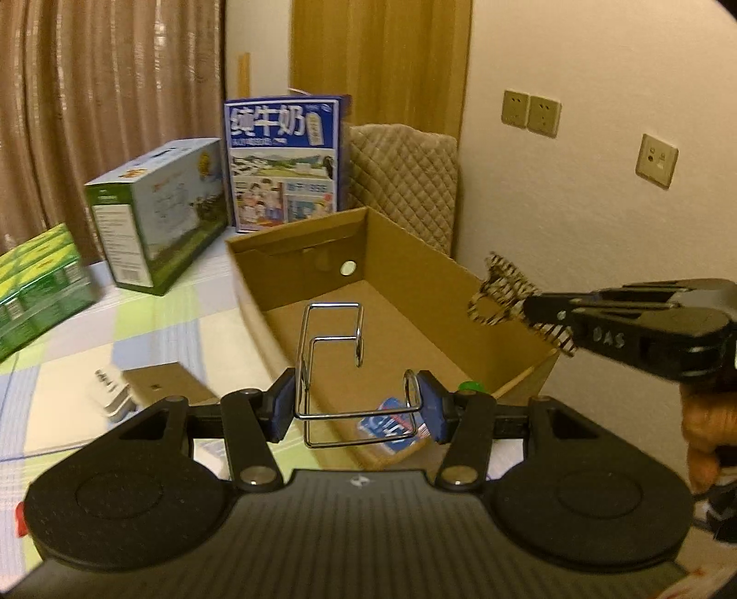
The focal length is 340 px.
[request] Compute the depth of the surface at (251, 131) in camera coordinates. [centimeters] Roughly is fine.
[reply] 56
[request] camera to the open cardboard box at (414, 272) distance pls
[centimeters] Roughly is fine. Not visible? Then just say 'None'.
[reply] 44
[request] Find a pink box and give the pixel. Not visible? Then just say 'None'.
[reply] None
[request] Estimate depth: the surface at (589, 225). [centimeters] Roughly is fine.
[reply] 64
